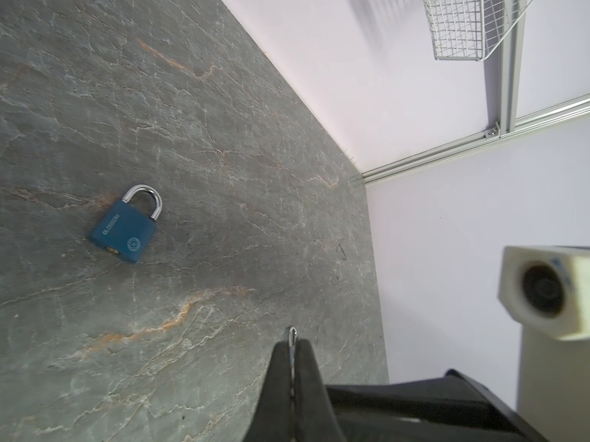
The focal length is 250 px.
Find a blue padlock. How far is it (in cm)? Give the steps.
Location: (126, 228)
Endpoints: (111, 252), (149, 186)
Size in pixels = sqrt((149 - 111)**2 + (252 - 186)**2) = 76 px
Actual size ~ 6.4 cm
Depth = focal length * actual size / size in pixels = 250 * 6.4 / 76 = 21.1 cm
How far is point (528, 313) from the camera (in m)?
0.108
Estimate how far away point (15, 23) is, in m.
0.184
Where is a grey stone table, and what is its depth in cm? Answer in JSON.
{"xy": [38, 107], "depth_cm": 18.5}
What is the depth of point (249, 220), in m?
0.341
